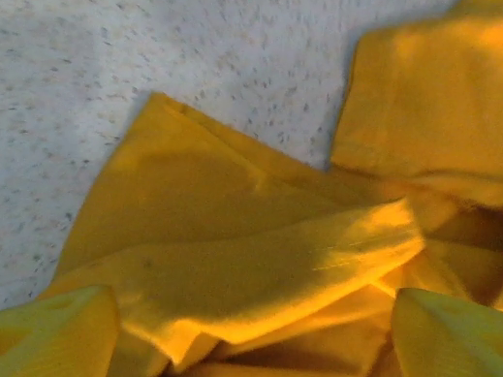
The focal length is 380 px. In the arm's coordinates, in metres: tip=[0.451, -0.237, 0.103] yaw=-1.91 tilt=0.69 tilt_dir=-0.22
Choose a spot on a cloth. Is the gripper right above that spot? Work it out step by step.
Cloth: pixel (255, 267)
Going straight down, the gripper lands at: (266, 288)
Offset right in the picture ≈ -0.005 m
Offset up in the picture ≈ 0.007 m
Picture right, in the arm's axes = (cos(yaw), sin(yaw)) = (cos(-1.91), sin(-1.91)) = (-0.333, -0.943)
Picture up, in the arm's axes = (-sin(yaw), cos(yaw)) = (0.943, -0.333)
Move = offset right × picture right + offset up × picture up = -0.005 × (-0.333, -0.943) + 0.007 × (0.943, -0.333) = (0.008, 0.002) m
Goal = tip + move = (0.451, -0.237) + (0.008, 0.002) = (0.459, -0.235) m
Distance to move = √(0.008² + 0.002²) = 0.008 m
Lined up (within 0.02 m)? 0.008 < 0.02, so yes
